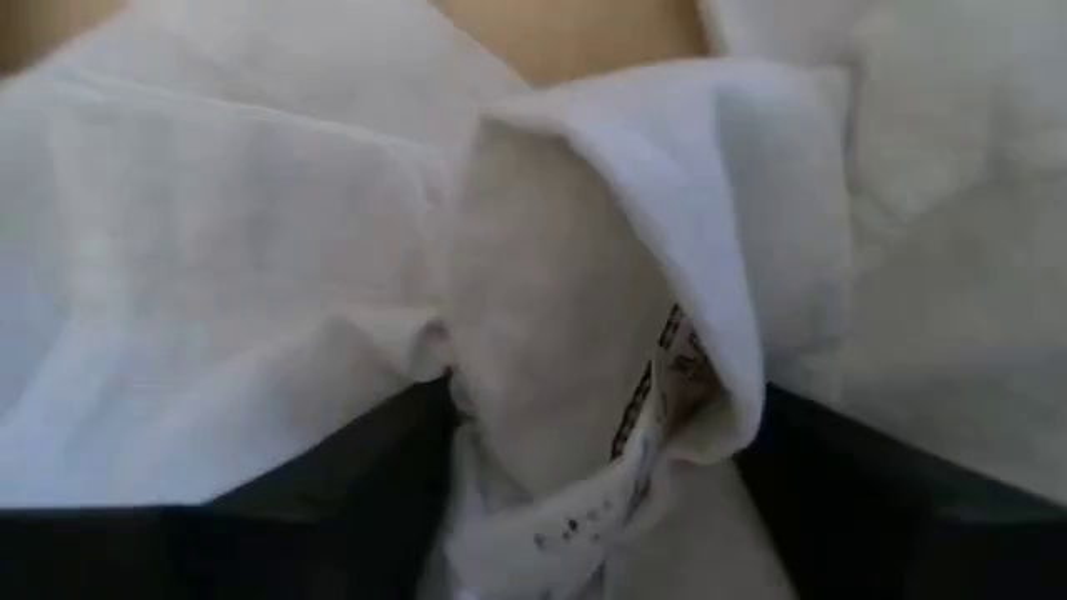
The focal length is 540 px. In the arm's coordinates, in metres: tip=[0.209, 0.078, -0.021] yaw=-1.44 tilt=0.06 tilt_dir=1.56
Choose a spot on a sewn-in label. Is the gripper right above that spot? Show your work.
Sewn-in label: at (642, 409)
Going straight down, the gripper lands at: (593, 393)
Error right in the picture ~ 0.007 m
Error up in the picture ~ 0.010 m (measured in the arm's xy plane; from this camera angle, the point appears below the landing spot)
Picture right, in the arm's axes = (cos(yaw), sin(yaw)) = (cos(-1.44), sin(-1.44)) = (0.130, -0.991)
Picture up, in the arm's axes = (-sin(yaw), cos(yaw)) = (0.991, 0.130)
Move = error right * picture right + error up * picture up = 0.007 * (0.130, -0.991) + 0.010 * (0.991, 0.130) = (0.011, -0.006) m
Target = tip + move = (0.209, 0.078) + (0.011, -0.006) = (0.220, 0.072) m
Length of the move = sqrt(0.011**2 + (-0.006)**2) = 0.013 m
Lined up (within 0.02 m)? 0.013 < 0.02, so yes
